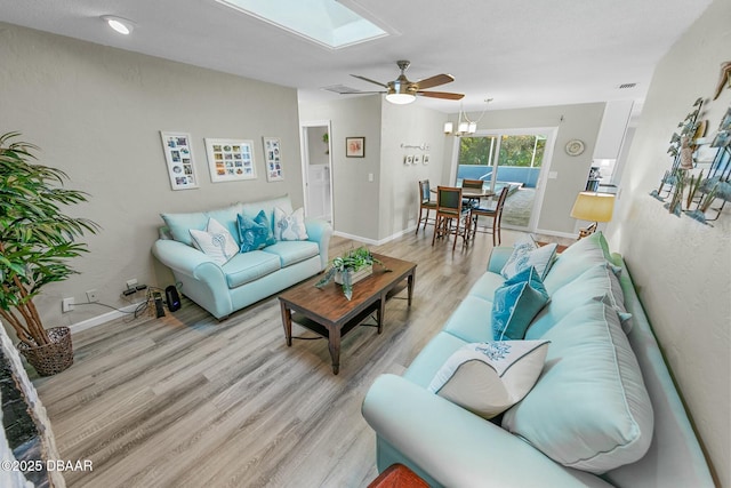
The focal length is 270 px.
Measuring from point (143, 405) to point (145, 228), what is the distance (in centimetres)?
164

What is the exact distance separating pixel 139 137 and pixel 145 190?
46 centimetres

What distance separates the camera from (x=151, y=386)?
1.81 meters

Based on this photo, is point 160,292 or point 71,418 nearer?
point 71,418

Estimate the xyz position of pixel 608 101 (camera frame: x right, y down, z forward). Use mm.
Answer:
(3734, -2197, 4195)

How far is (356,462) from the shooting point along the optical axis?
1393 mm

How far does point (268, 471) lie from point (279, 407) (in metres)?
0.36

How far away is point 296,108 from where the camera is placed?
3.62m

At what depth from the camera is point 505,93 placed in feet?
12.3

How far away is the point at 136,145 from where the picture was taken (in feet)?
8.02

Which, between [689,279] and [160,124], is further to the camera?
[160,124]

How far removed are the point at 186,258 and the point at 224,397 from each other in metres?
1.18

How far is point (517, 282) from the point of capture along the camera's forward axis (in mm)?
1628

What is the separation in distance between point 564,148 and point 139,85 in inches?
231

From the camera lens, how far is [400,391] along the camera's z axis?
1031 millimetres

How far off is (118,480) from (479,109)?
6.28 meters

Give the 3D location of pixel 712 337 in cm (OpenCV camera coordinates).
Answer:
(105, 28, 82)

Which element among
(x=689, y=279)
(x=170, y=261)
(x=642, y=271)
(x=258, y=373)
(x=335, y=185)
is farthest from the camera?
(x=335, y=185)

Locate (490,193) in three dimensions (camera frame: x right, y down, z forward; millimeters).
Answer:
(2051, -824, 4473)

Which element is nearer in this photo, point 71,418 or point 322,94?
point 71,418

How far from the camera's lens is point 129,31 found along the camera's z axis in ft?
6.13

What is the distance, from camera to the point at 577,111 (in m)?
4.48

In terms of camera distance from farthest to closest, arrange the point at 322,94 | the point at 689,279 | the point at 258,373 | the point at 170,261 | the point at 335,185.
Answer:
1. the point at 335,185
2. the point at 322,94
3. the point at 170,261
4. the point at 258,373
5. the point at 689,279
